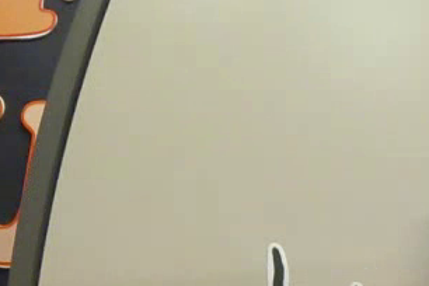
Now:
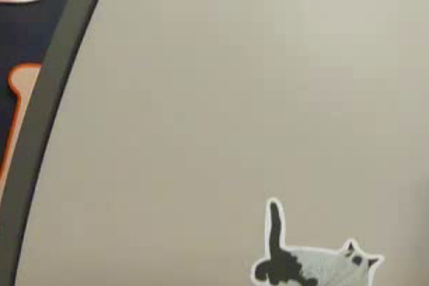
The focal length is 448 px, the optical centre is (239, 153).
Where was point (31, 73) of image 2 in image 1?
[39, 110]
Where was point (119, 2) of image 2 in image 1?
[118, 35]
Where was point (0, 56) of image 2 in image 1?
[12, 94]
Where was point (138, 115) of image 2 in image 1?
[144, 150]
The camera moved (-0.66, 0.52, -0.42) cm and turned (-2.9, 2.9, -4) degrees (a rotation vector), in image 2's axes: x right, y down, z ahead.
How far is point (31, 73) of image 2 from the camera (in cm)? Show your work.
Same point in image 1: (39, 110)
Lens distortion: too large to triangulate
Estimated depth ≈ 68.4 cm
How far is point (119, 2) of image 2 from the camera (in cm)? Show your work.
Same point in image 1: (118, 35)
Lens distortion: too large to triangulate
Estimated depth ≈ 23.2 cm
